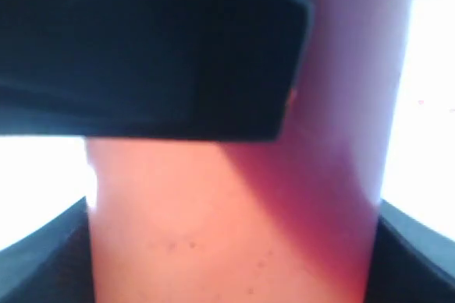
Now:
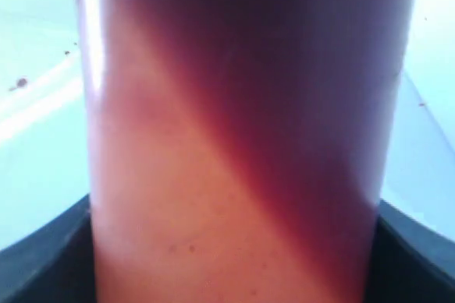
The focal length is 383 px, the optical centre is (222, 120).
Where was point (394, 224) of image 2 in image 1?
on the gripper
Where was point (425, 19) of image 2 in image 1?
out of view
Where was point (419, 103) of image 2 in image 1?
out of view
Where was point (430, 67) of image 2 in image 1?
out of view
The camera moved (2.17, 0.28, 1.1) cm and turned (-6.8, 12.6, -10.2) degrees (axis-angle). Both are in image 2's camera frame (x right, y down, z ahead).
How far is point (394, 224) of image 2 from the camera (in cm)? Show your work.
Match in image 1: it moves with the camera, so can't triangulate
Depth by eye ~ 8.8 cm
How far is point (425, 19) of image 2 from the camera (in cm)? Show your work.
Match in image 1: out of view, so can't triangulate
Depth by eye ~ 35.3 cm
